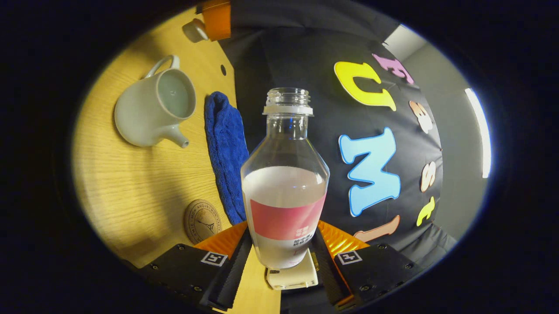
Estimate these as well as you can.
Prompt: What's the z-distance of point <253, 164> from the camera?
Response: 3.0 inches

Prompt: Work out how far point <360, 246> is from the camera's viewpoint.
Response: 2.7 inches

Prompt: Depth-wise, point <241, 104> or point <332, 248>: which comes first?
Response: point <332, 248>

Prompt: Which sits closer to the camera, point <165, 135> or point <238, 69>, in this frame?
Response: point <165, 135>

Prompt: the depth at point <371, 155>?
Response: 18.4 inches

